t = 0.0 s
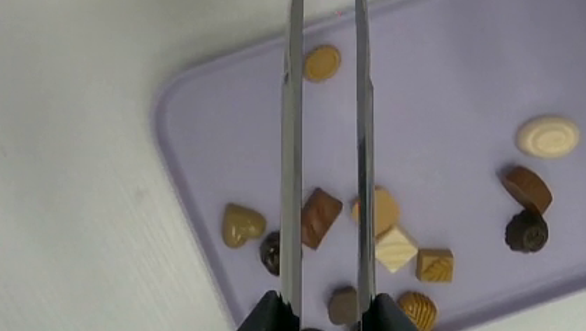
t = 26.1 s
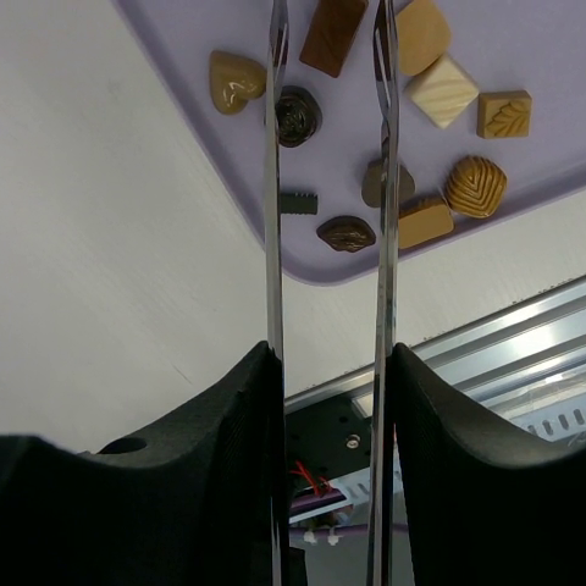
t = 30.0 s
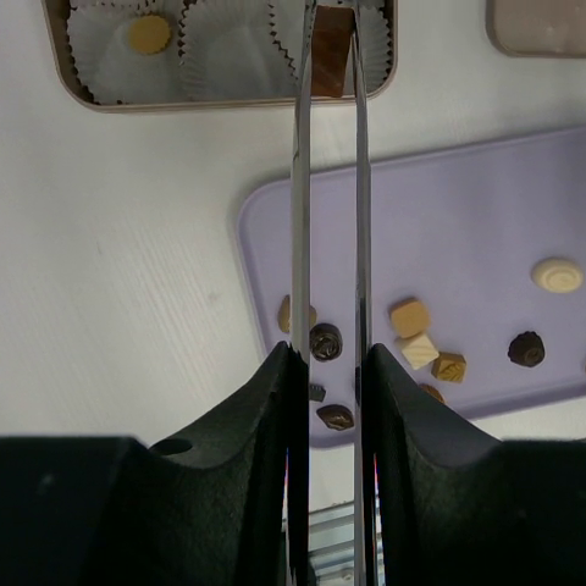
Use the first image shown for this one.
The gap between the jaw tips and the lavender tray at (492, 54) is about 25 cm.
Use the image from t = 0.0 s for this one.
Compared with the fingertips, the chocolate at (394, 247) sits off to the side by 4 cm to the right.
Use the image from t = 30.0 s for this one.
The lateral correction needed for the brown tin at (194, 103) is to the left.
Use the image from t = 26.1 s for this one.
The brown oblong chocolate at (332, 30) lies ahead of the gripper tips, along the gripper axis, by 14 cm.
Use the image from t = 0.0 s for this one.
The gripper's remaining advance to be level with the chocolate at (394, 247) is 14 cm.
